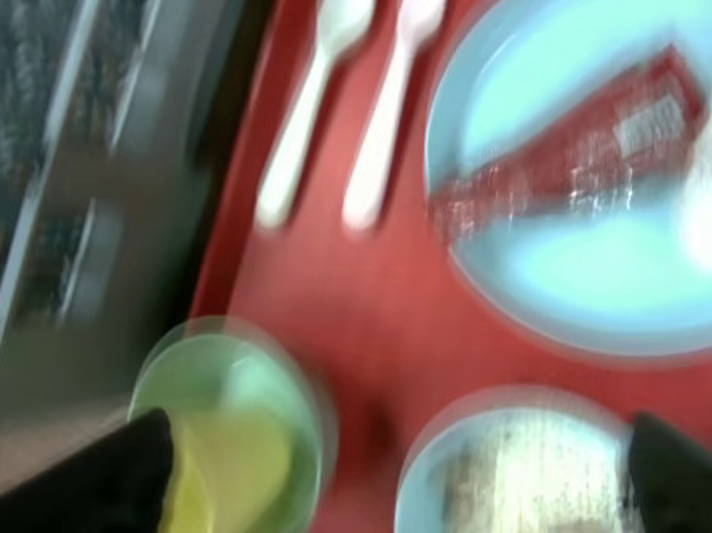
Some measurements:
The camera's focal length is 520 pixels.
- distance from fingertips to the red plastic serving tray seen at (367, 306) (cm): 19.1
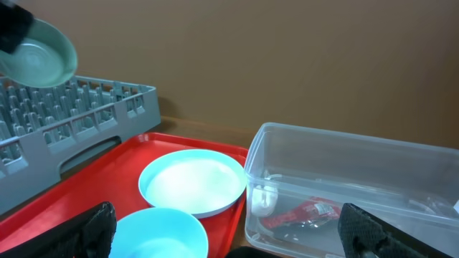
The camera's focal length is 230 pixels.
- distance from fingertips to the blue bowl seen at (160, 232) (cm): 23.7
